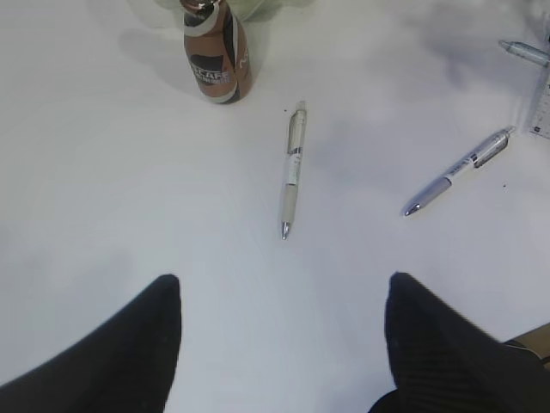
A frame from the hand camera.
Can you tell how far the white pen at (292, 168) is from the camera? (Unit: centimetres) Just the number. 42.1
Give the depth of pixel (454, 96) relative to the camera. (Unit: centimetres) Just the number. 44.9
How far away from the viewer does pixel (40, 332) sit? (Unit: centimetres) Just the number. 39.0
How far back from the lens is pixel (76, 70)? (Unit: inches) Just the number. 18.4
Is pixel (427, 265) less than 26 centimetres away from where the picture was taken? No.
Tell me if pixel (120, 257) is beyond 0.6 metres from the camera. No.
